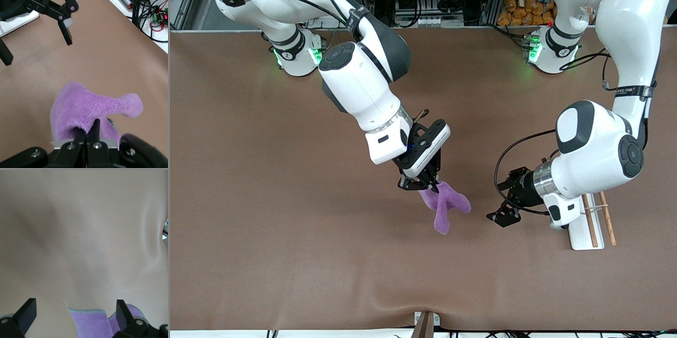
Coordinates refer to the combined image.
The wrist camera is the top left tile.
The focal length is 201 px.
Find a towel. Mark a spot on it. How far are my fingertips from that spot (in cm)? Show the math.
Where the fingertips would meet: pixel (89, 128), depth ≈ 16.4 cm
Towel: pixel (91, 109), depth ≈ 15.8 cm
Forward = object depth − fingertip depth = 15.8 − 16.4 = -0.6 cm
Right of the fingertips ≈ 0.2 cm
Down from the fingertips ≈ -1.7 cm
Distance = √(forward² + right² + down²) = √((-0.6)² + 0.2² + (-1.7)²) = 1.8 cm
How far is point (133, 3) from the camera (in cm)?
66.2
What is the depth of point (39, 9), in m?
0.270
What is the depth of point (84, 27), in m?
0.651
